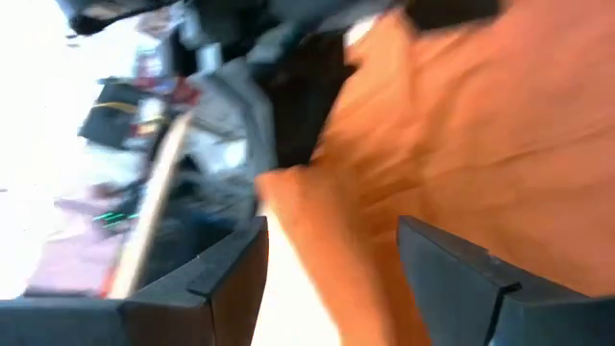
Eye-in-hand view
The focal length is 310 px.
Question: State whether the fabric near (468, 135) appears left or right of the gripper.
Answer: Right

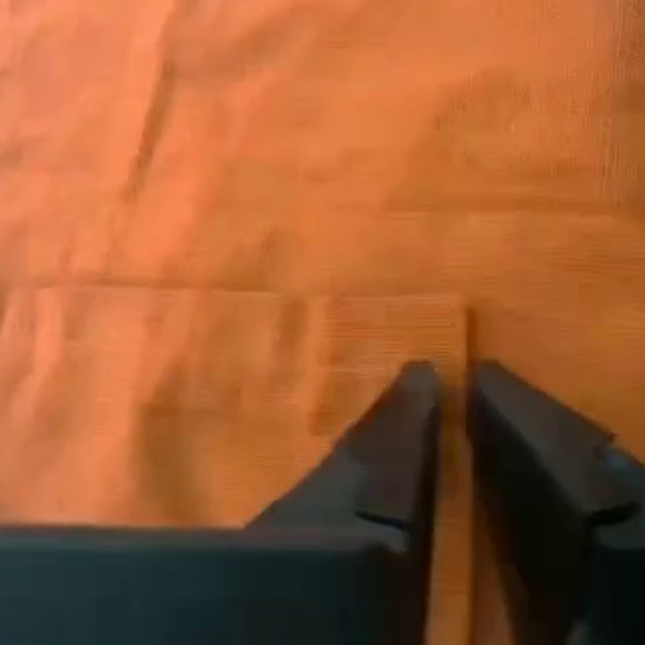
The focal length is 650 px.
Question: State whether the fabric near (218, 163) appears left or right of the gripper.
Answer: Left

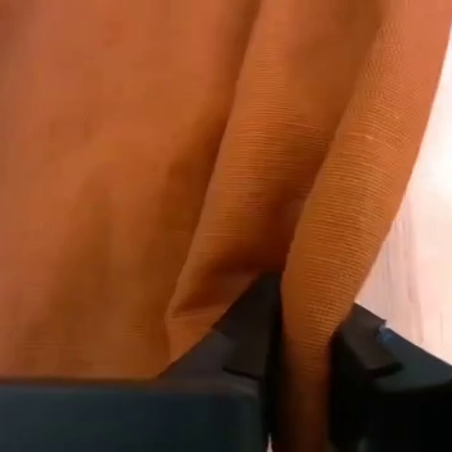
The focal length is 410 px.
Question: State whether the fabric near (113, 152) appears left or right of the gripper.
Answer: Left

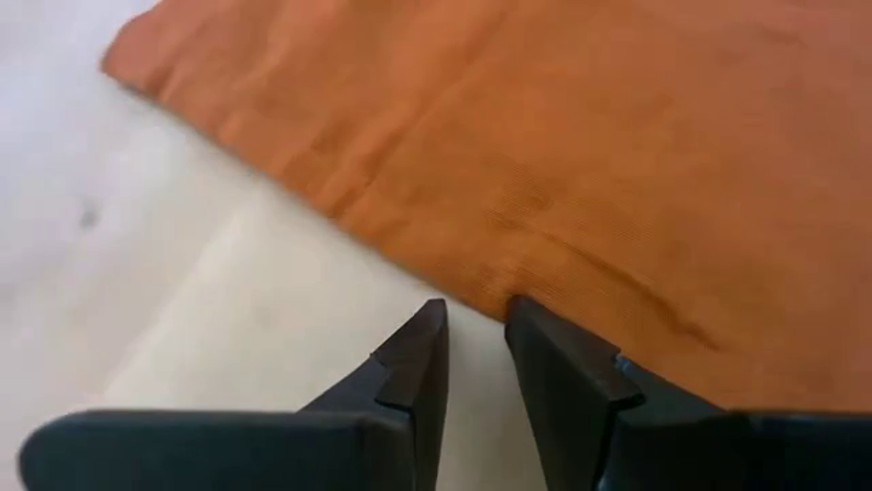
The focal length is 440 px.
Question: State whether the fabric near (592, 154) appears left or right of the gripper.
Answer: Right

